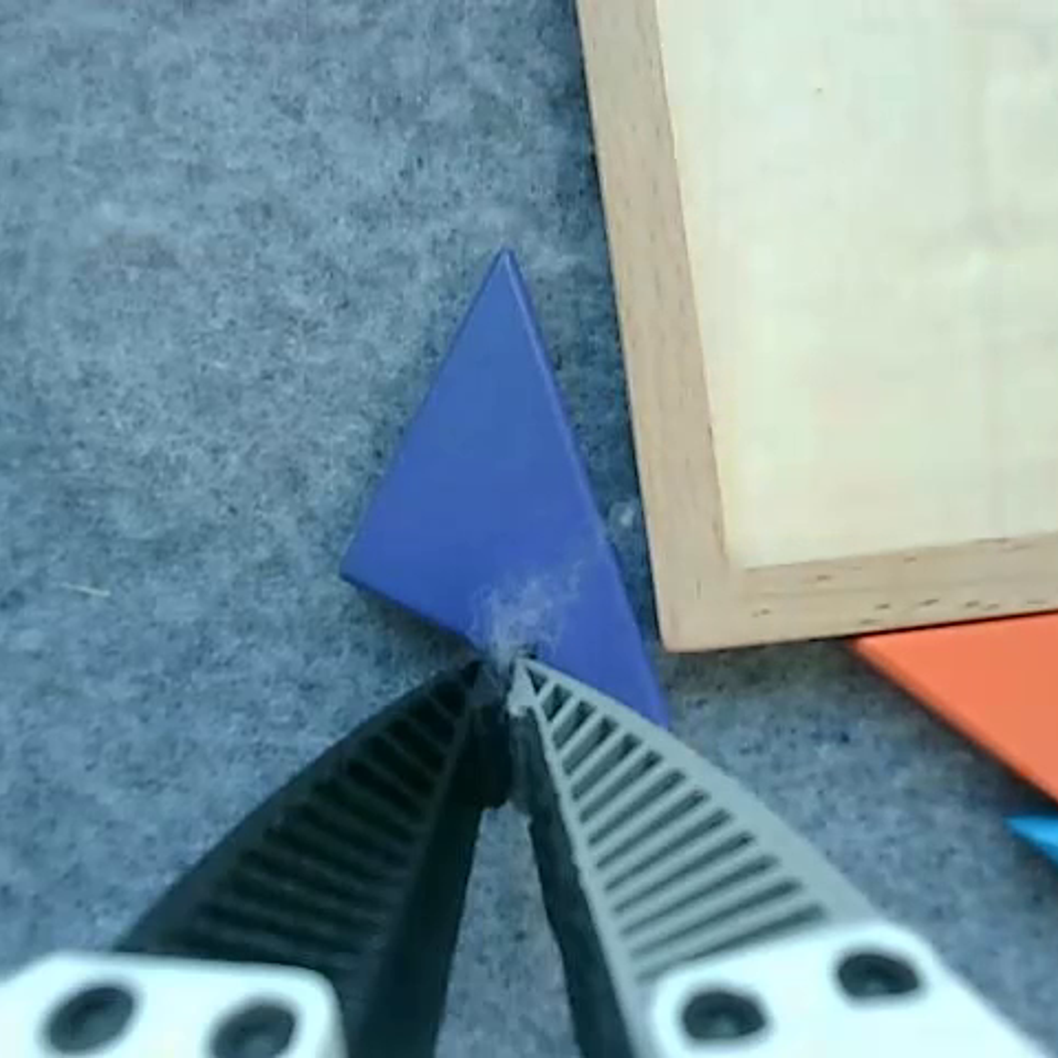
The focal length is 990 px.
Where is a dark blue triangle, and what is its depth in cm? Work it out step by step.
Location: (499, 497)
Endpoints: (343, 569), (589, 486)
Size in pixels = √((589 − 343)² + (569 − 486)²) = 260 px
True size ≈ 3.2 cm
Distance = focal length × true size ÷ size in pixels = 990 × 3.2 ÷ 260 = 12.2 cm
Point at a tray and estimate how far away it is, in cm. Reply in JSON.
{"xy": [629, 331], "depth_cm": 12.6}
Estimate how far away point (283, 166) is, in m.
0.14
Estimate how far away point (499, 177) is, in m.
0.13
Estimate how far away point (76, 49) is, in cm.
13.8
